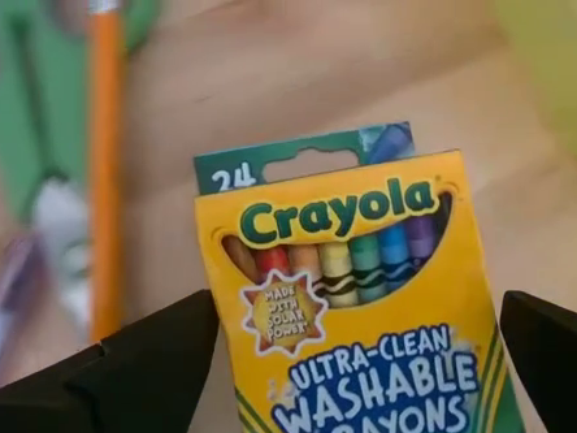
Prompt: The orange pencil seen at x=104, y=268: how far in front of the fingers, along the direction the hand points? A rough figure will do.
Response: roughly 2 centimeters

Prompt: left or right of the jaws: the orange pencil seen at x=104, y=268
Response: left

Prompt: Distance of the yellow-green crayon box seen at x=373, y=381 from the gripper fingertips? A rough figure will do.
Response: roughly 2 centimeters

